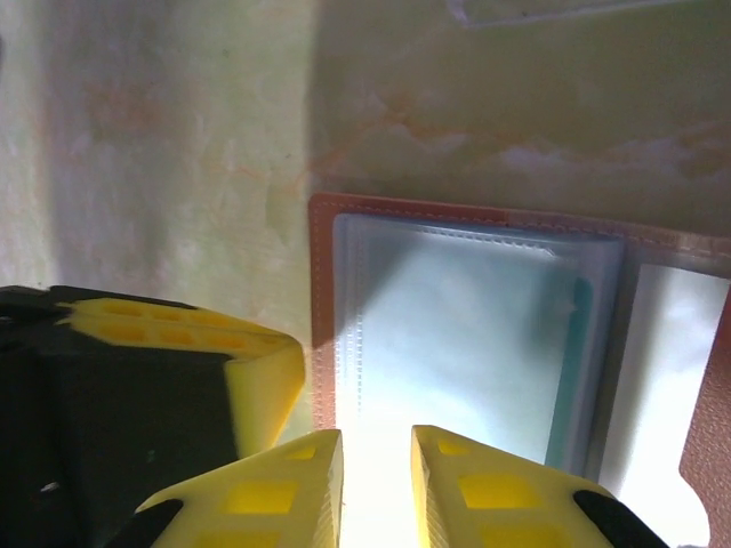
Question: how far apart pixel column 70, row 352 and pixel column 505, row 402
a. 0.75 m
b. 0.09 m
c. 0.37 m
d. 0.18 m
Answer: b

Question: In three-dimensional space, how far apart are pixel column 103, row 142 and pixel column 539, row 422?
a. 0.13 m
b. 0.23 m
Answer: b

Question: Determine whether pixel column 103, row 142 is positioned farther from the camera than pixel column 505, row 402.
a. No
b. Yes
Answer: b

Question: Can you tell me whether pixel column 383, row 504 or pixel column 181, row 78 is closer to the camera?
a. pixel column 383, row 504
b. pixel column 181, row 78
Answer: a

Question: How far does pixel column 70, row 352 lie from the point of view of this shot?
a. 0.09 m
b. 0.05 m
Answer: a

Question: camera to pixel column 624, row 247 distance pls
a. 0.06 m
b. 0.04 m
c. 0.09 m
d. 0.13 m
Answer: c

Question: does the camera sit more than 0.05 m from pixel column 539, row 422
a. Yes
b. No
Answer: a

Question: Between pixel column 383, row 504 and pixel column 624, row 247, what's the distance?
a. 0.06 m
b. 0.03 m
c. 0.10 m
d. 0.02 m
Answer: c

